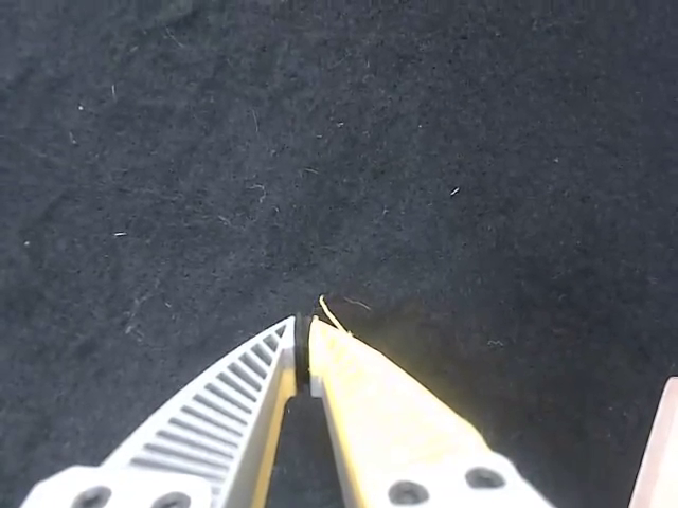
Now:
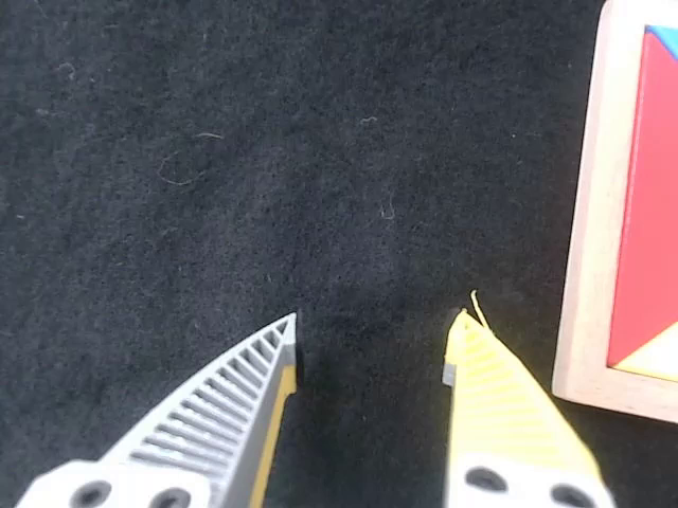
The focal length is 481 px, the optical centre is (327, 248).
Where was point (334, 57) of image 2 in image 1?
[482, 277]
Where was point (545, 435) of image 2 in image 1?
on the gripper
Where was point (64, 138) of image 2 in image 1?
[232, 247]
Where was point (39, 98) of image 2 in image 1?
[224, 203]
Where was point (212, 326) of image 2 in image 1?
[294, 474]
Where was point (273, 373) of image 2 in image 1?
on the gripper
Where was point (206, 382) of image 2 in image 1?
on the gripper
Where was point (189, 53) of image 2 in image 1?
[364, 221]
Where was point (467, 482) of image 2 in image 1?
on the gripper
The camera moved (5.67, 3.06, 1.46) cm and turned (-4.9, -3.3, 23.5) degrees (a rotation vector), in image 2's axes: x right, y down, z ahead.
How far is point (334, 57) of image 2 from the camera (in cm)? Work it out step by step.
Match in image 1: (482, 277)
Lens distortion: small
Corrected for the turn = (482, 277) rotated by (4.9, 3.3, -23.5) degrees = (503, 166)
Disparity in x = 503 - 334 = 169 px
Pixels from centre = 503 - 327 = 176 px
Depth = (focal length × move right - pixels from centre × move ahead) / disparity = (481 × 5.67 - 176 × 1.46) / 169 = (2727.27 - 256.96) / 169 = 2470.31 / 169 = 14.6 cm
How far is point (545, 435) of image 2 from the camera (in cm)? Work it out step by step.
Match in image 1: it moves with the camera, so can't triangulate
Depth ≈ 8.3 cm
